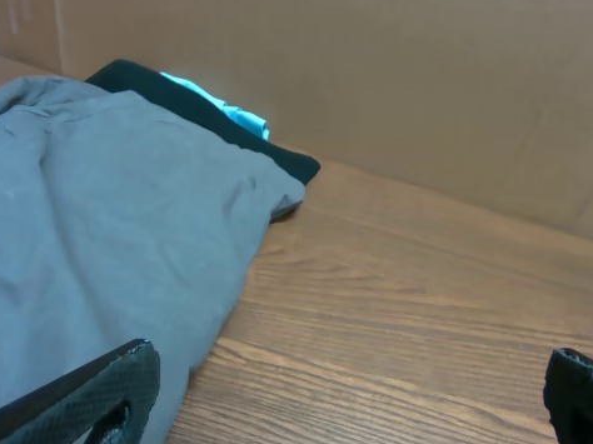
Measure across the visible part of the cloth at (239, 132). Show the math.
True size ~ 31.4 cm
Edges: (103, 68), (318, 169)
Size in pixels = sqrt((318 - 103)**2 + (169 - 68)**2) = 238 px
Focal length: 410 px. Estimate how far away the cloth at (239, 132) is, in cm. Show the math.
Distance = focal length * true size / size in pixels = 410 * 31.4 / 238 = 54.1 cm
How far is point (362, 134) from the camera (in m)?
0.599
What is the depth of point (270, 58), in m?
0.551
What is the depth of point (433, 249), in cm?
48.6
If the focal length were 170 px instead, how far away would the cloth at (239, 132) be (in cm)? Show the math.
Distance = focal length * true size / size in pixels = 170 * 31.4 / 238 = 22.4 cm
